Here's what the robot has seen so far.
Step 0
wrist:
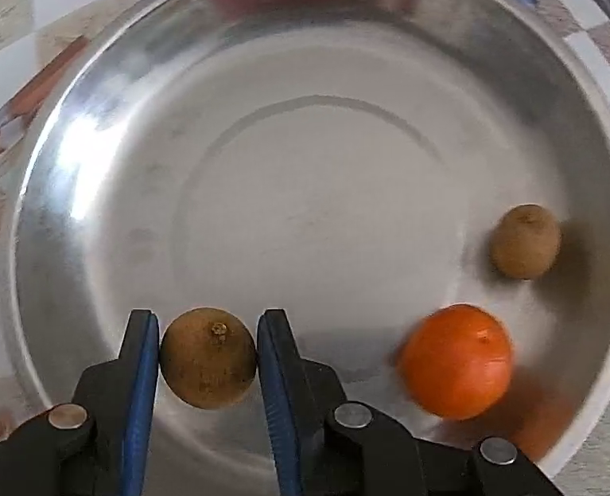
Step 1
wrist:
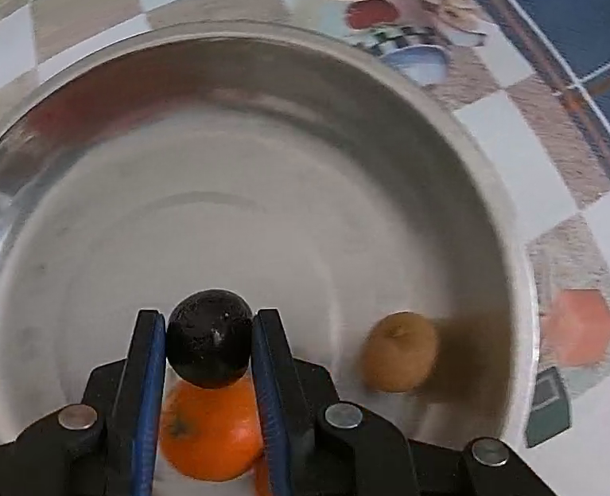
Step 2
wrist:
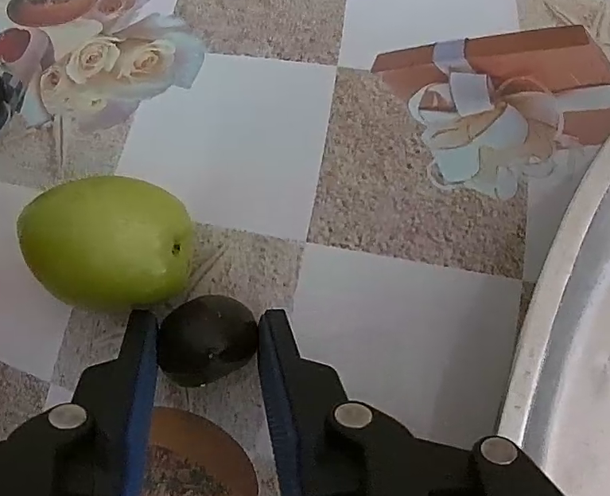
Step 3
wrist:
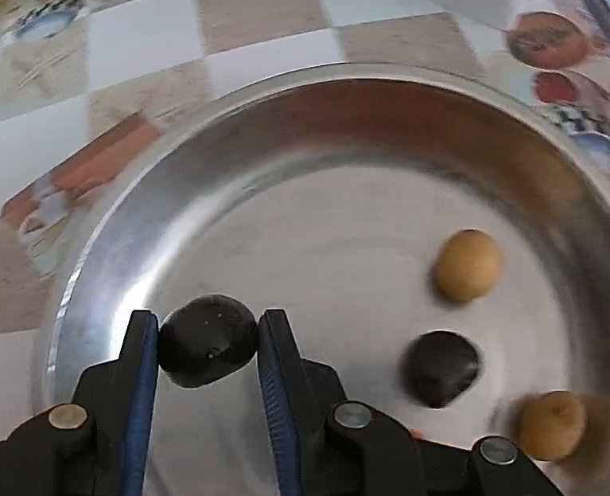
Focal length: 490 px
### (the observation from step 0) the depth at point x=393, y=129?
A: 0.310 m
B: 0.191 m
B

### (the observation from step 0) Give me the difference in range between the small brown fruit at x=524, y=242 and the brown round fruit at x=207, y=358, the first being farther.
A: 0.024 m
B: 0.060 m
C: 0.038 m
C

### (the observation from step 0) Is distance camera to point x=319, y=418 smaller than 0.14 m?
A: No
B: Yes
B

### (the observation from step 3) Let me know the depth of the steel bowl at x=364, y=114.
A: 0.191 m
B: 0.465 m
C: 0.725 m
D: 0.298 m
A

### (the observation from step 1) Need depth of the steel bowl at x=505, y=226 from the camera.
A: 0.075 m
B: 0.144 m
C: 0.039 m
B

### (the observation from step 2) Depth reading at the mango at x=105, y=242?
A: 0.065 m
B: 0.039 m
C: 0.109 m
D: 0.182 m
C

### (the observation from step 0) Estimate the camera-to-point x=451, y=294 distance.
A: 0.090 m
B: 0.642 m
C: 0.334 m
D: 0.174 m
D

